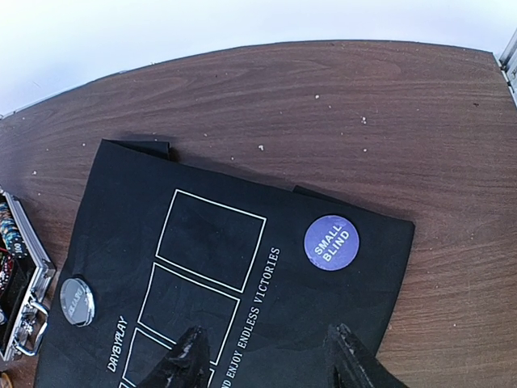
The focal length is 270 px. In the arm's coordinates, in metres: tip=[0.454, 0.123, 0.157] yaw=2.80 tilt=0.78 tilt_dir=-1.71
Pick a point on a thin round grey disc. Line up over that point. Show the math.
Thin round grey disc: pixel (77, 305)
Going straight down, the gripper lands at: (298, 310)
Offset right in the picture ≈ -0.257 m
Offset up in the picture ≈ -0.014 m
Picture right, in the arm's axes = (cos(yaw), sin(yaw)) = (cos(2.80), sin(2.80)) = (-0.942, 0.335)
Picture up, in the arm's axes = (-sin(yaw), cos(yaw)) = (-0.335, -0.942)
Move = offset right × picture right + offset up × picture up = -0.257 × (-0.942, 0.335) + (-0.014) × (-0.335, -0.942) = (0.247, -0.073) m
New position = tip + move = (0.454, 0.123) + (0.247, -0.073) = (0.701, 0.050) m
Length of the move = √(0.247² + (-0.073)²) = 0.258 m
Lined up before the move (within 0.02 m)? 0.258 ≥ 0.02, so no
